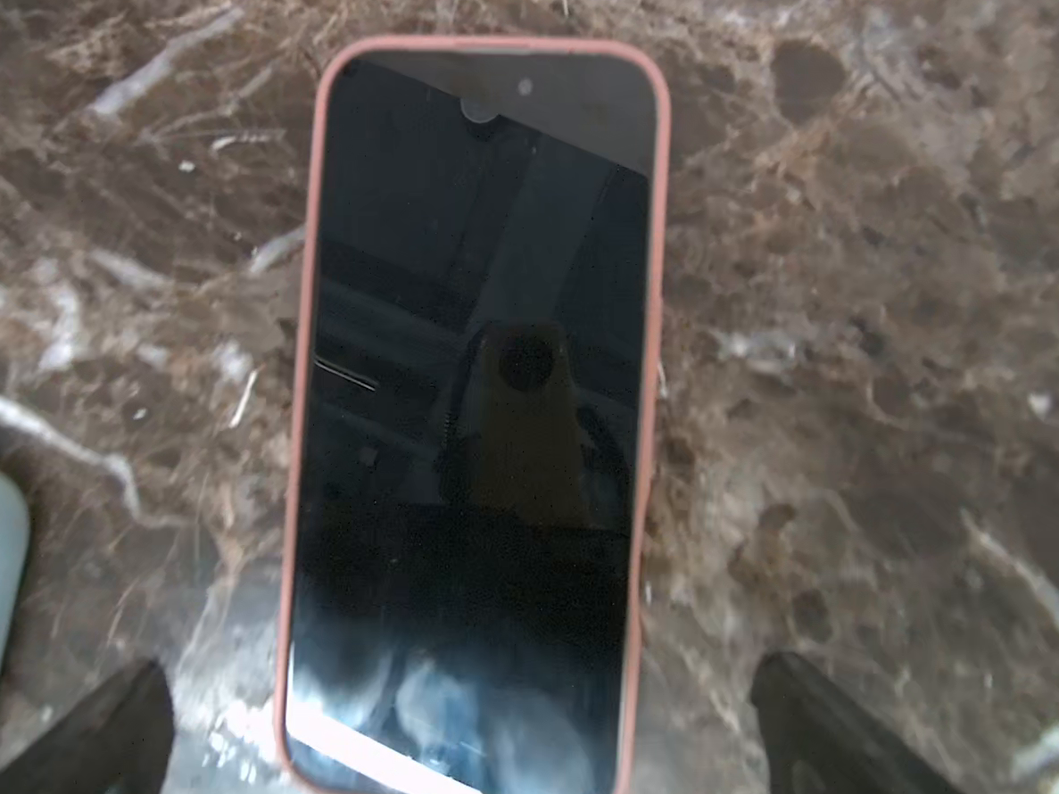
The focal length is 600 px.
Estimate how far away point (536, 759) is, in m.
0.129
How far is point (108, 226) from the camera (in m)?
0.142
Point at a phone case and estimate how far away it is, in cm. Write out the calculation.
Location: (551, 45)
Opposite edges: (293, 418), (652, 440)
Apparent span = sqrt((652 - 293)^2 + (440 - 418)^2) = 360 px
Actual span: about 8.0 cm
Depth = focal length * actual span / apparent span = 600 * 8.0 / 360 = 13.3 cm
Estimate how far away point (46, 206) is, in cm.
14.4
